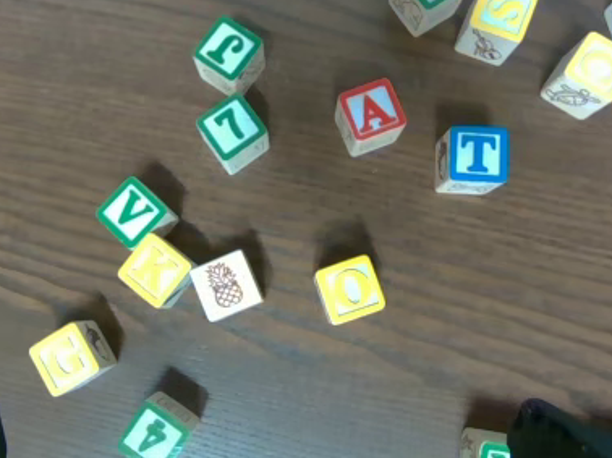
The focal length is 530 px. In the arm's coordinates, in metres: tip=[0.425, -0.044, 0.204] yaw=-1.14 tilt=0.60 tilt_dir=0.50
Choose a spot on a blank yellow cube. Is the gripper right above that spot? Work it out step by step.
Blank yellow cube: pixel (73, 356)
Where the gripper would land: (267, 356)
Error right in the picture ≈ -0.102 m
Error up in the picture ≈ 0.000 m
Picture right, in the arm's axes = (cos(yaw), sin(yaw)) = (cos(-1.14), sin(-1.14)) = (0.418, -0.909)
Picture up, in the arm's axes = (-sin(yaw), cos(yaw)) = (0.909, 0.418)
Move = error right · picture right + error up · picture up = -0.102 · (0.418, -0.909) + 0.000 · (0.909, 0.418) = (-0.043, 0.093) m
New position = tip + move = (0.425, -0.044) + (-0.043, 0.093) = (0.382, 0.049) m
Length of the move = √((-0.043)² + 0.093²) = 0.102 m
Lined up (within 0.02 m)? 0.102 ≥ 0.02, so no
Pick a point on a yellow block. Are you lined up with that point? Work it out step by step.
Yellow block: pixel (504, 2)
Where the gripper would land: (267, 356)
Error right in the picture ≈ 0.131 m
Error up in the picture ≈ 0.193 m
Picture right, in the arm's axes = (cos(yaw), sin(yaw)) = (cos(-1.14), sin(-1.14)) = (0.418, -0.909)
Picture up, in the arm's axes = (-sin(yaw), cos(yaw)) = (0.909, 0.418)
Move = error right · picture right + error up · picture up = 0.131 · (0.418, -0.909) + 0.193 · (0.909, 0.418) = (0.230, -0.038) m
New position = tip + move = (0.425, -0.044) + (0.230, -0.038) = (0.655, -0.082) m
Length of the move = √(0.230² + (-0.038)²) = 0.233 m
Lined up (within 0.02 m)? 0.233 ≥ 0.02, so no
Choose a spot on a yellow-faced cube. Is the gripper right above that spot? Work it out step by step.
Yellow-faced cube: pixel (347, 282)
Where the gripper would land: (267, 356)
Error right in the picture ≈ 0.043 m
Error up in the picture ≈ 0.040 m
Picture right, in the arm's axes = (cos(yaw), sin(yaw)) = (cos(-1.14), sin(-1.14)) = (0.418, -0.909)
Picture up, in the arm's axes = (-sin(yaw), cos(yaw)) = (0.909, 0.418)
Move = error right · picture right + error up · picture up = 0.043 · (0.418, -0.909) + 0.040 · (0.909, 0.418) = (0.054, -0.022) m
New position = tip + move = (0.425, -0.044) + (0.054, -0.022) = (0.479, -0.066) m
Length of the move = √(0.054² + (-0.022)²) = 0.058 m
Lined up (within 0.02 m)? 0.058 ≥ 0.02, so no
